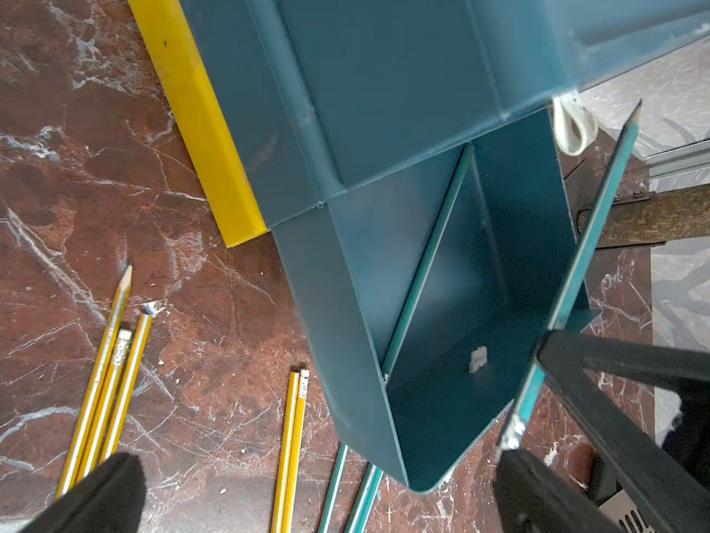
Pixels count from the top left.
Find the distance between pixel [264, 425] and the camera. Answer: It's roughly 262 mm from the lens.
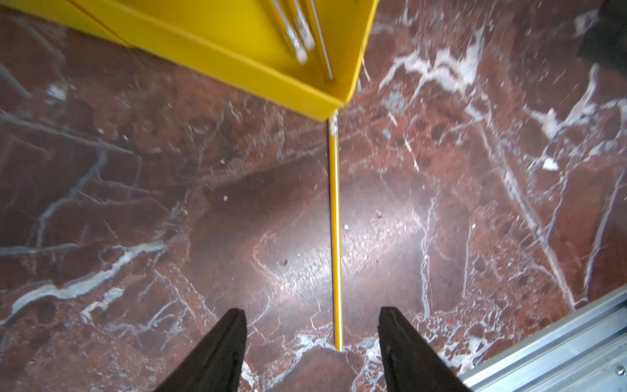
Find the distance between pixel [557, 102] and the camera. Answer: It's roughly 192 mm from the lens.
